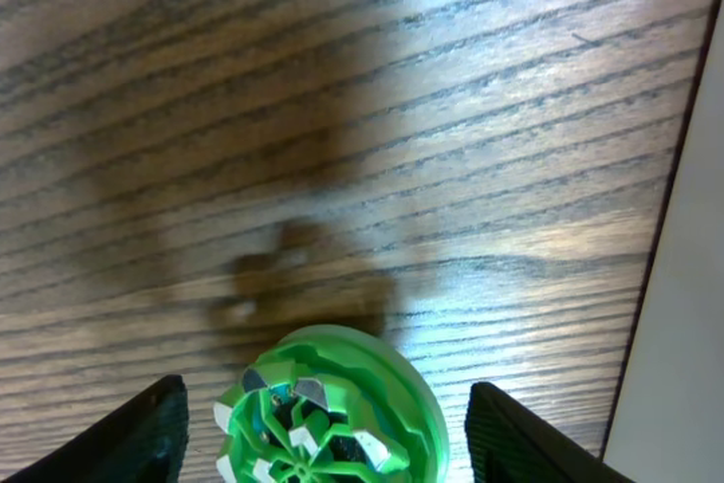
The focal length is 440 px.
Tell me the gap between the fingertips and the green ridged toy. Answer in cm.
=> 0.6 cm.
